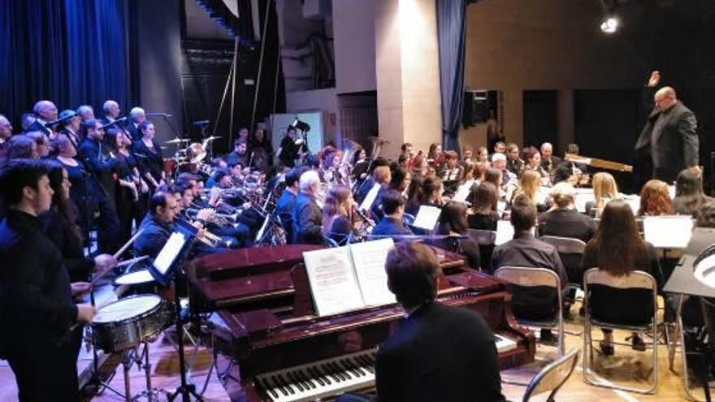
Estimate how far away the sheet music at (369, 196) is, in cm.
630.3
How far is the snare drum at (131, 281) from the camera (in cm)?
399.6
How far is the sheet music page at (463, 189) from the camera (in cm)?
669.5
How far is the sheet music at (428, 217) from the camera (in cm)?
495.7
